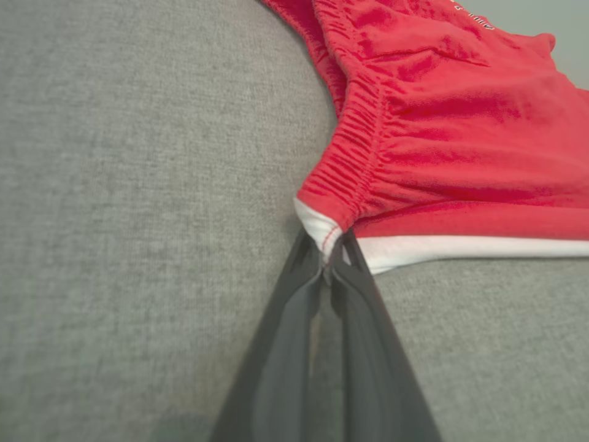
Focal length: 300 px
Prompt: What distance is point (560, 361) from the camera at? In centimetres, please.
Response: 9.5 cm

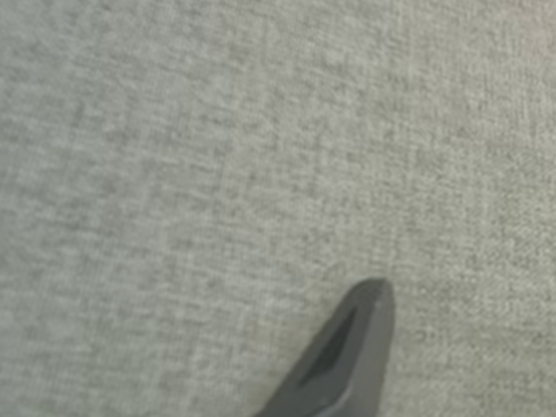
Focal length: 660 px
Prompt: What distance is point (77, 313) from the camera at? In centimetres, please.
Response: 9.3 cm

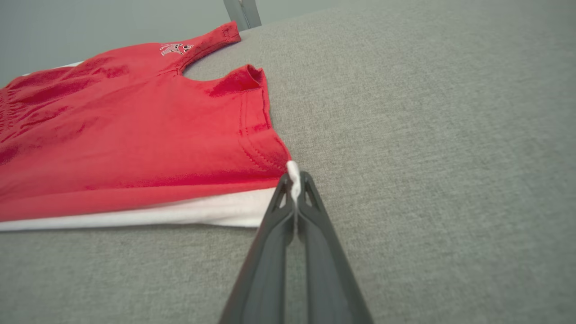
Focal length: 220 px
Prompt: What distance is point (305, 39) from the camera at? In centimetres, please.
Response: 22.7 cm

